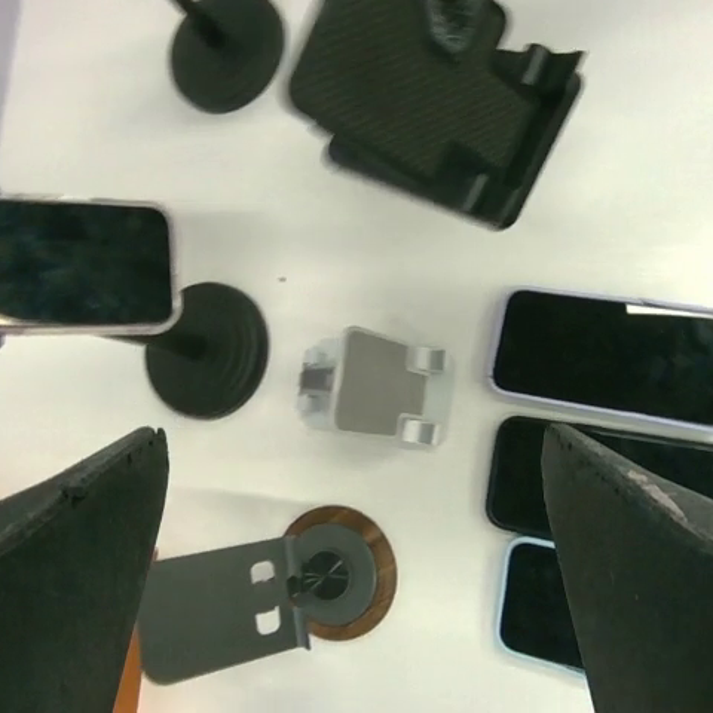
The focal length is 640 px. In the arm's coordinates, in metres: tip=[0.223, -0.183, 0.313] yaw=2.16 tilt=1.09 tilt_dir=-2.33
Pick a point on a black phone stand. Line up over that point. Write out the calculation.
Black phone stand: pixel (208, 355)
Where the gripper would land: (535, 452)
Gap right in the image: about -0.246 m
Gap up in the image: about 0.079 m
Image right, in the arm's axes = (cos(yaw), sin(yaw)) = (cos(2.16), sin(2.16)) = (-0.556, 0.831)
Image up, in the arm's axes = (-sin(yaw), cos(yaw)) = (-0.831, -0.556)
Move = gap right * image right + gap up * image up = -0.246 * (-0.556, 0.831) + 0.079 * (-0.831, -0.556) = (0.071, -0.248) m
Target = tip + move = (0.223, -0.183) + (0.071, -0.248) = (0.294, -0.431) m
Length of the move = sqrt(0.071^2 + (-0.248)^2) = 0.258 m
Lined up before moving (within 0.02 m)? 0.258 >= 0.02, so no
